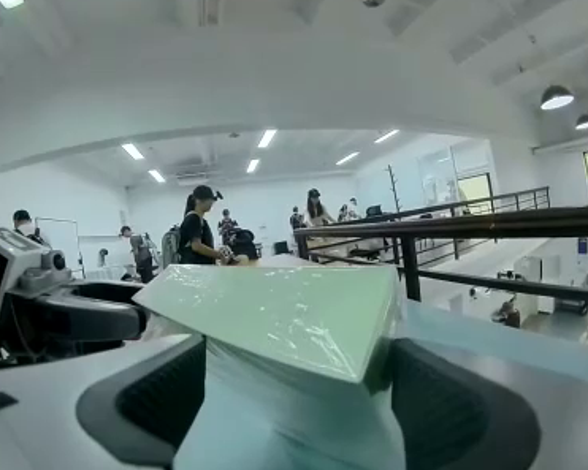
Find the depth of the spot at (349, 171). Report lengths in feet. Number only.
19.8
Estimate the real-world distance between the spot at (384, 64) and the spot at (349, 171). Report lengths in feet. Number only.
10.8
i need the depth for the spot at (146, 72)
Report lengths in feet. Number only.
6.1
